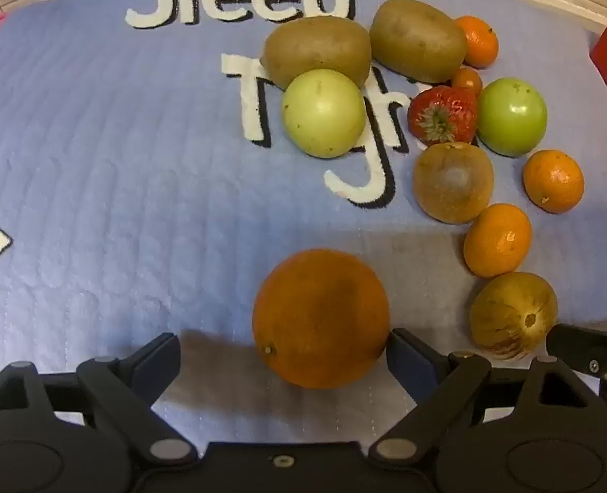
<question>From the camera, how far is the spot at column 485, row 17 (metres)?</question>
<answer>I'd say 0.261 metres.</answer>
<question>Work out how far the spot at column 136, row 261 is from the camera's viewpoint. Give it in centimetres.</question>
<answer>About 16.5 centimetres.</answer>
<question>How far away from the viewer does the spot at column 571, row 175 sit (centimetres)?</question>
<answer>Around 17.9 centimetres.</answer>
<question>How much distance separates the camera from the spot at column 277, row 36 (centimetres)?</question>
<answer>20.2 centimetres or so.</answer>
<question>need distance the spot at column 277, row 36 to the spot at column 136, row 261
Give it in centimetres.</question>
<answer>They're about 14.8 centimetres apart.</answer>
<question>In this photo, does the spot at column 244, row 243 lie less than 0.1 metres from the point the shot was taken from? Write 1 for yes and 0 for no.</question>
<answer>0</answer>
